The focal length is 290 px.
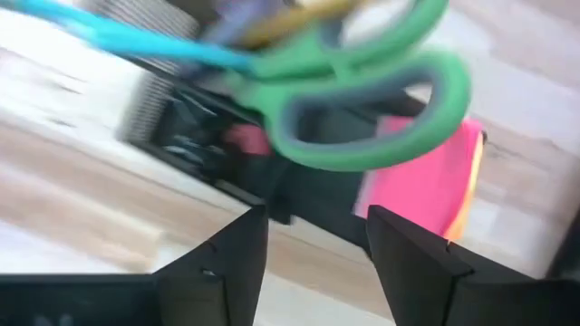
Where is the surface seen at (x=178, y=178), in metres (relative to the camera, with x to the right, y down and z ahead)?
(-0.087, 0.011, 0.227)

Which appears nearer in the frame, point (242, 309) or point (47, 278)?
point (47, 278)

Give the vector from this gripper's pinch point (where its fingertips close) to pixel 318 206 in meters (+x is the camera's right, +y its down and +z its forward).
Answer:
(0.010, 0.013, 0.106)

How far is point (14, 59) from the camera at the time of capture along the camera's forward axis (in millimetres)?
221

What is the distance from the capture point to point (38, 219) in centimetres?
23.3

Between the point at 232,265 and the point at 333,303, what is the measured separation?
19.9 centimetres

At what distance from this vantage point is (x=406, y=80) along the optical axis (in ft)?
0.263

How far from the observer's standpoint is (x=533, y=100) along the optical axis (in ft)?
0.708

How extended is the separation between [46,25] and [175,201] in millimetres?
163

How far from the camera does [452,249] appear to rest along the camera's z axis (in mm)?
71

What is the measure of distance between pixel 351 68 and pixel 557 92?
217 mm

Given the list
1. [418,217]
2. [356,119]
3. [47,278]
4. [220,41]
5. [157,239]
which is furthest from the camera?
[157,239]

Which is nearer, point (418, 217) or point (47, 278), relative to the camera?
point (47, 278)

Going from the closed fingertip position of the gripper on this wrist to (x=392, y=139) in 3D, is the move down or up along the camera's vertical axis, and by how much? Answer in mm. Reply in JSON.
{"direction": "up", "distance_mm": 25}

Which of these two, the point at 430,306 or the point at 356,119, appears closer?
the point at 430,306

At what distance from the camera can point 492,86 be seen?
0.215 metres

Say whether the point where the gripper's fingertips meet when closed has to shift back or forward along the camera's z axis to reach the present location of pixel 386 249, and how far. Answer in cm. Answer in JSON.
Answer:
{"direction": "back", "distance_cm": 2.1}

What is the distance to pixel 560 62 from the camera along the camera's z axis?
0.699ft

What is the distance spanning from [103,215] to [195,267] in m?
0.215

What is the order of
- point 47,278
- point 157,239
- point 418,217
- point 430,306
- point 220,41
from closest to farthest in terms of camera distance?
point 47,278
point 430,306
point 220,41
point 418,217
point 157,239

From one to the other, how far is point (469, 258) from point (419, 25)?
0.203 feet

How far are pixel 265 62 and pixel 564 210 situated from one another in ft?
0.838

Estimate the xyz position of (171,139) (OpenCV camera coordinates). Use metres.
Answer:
(-0.081, -0.017, 0.199)

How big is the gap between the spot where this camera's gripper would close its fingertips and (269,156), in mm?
88

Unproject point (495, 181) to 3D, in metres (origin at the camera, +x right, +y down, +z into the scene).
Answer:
(0.157, 0.013, 0.222)

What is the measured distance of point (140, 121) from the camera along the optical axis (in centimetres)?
21.9

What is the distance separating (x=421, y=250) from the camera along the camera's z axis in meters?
0.070
